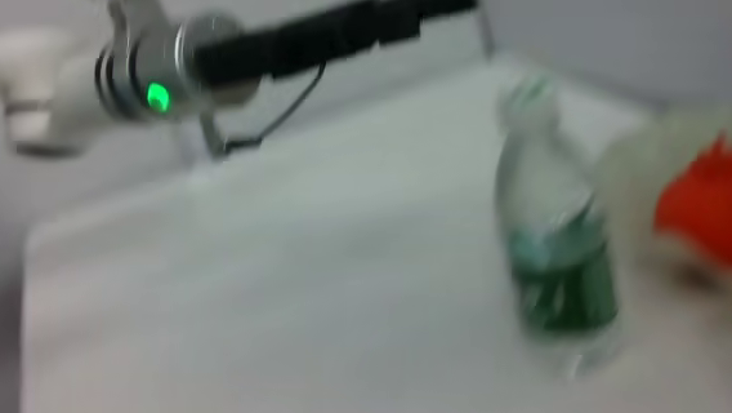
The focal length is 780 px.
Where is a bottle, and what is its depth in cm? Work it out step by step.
Position in the image: (556, 239)
Opposite edges: (502, 238), (604, 214)
Size in the image = √((604 − 502)² + (238 − 214)²) = 105 px
Real size ≈ 5.9 cm
Depth = focal length × real size / size in the image = 780 × 5.9 / 105 = 43.8 cm
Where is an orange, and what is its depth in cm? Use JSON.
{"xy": [721, 207], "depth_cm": 49.0}
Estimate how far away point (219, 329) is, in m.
0.587
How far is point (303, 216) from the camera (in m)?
0.717
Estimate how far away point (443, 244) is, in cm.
62.1
